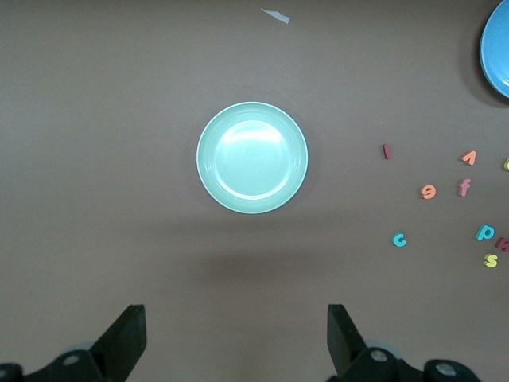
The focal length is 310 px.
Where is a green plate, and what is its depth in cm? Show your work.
Location: (251, 153)
Opposite edges: (196, 157), (307, 157)
Size in the image = 307 − 196 = 111 px
Physical size ≈ 19.7 cm
Depth = focal length × physical size / size in the image = 310 × 19.7 / 111 = 55.0 cm
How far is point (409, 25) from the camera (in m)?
0.55
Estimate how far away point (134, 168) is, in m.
0.57
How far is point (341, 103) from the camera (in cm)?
56.1
